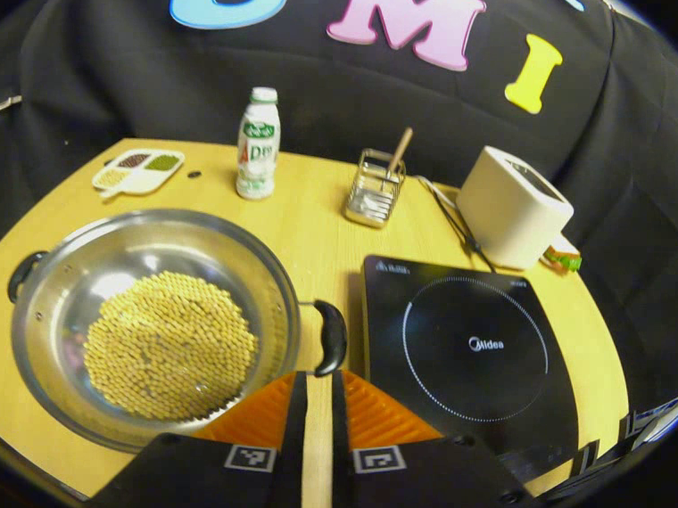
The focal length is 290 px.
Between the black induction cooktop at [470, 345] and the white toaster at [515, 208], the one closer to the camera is the black induction cooktop.
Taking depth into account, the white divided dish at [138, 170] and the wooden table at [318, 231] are 367 millimetres apart.
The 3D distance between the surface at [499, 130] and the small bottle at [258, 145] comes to 678 millimetres.
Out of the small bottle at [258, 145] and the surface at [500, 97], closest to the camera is the small bottle at [258, 145].
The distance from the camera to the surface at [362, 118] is 628 millimetres.
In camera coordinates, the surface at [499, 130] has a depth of 652 millimetres.
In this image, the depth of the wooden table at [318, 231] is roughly 428 millimetres.
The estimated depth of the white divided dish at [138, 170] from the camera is 415 millimetres.
